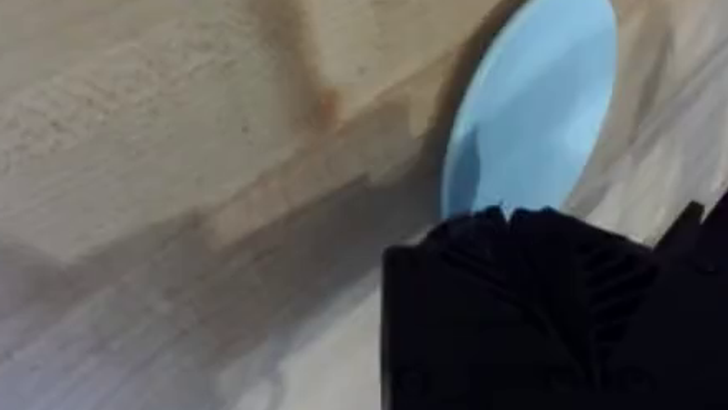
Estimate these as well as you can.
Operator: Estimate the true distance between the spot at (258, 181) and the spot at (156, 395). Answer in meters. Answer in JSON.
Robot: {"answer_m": 0.061}
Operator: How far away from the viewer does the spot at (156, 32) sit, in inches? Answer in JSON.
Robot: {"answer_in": 4.6}
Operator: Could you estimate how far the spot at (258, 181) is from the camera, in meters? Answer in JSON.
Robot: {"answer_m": 0.151}
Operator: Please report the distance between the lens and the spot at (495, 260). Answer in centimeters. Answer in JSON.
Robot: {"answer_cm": 16.6}
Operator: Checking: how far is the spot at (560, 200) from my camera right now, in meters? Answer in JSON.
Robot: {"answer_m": 0.273}
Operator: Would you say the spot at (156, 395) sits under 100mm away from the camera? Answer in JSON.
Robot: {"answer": false}
